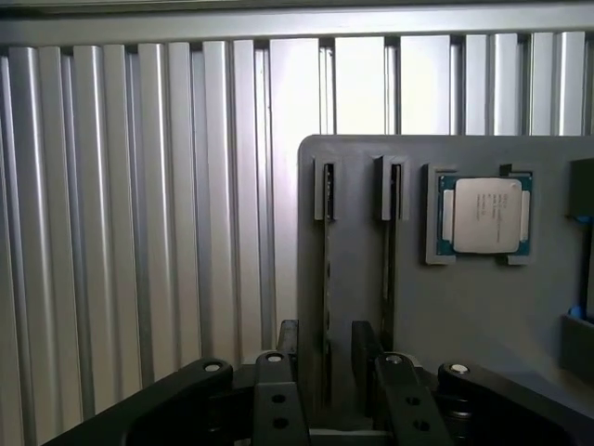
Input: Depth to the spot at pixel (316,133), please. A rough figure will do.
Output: About 22 cm.
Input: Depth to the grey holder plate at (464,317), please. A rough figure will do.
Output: About 22 cm.
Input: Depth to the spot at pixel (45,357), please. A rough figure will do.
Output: About 24 cm.
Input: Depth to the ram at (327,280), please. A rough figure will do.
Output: About 22 cm.
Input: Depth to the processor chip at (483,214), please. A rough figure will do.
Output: About 20 cm.
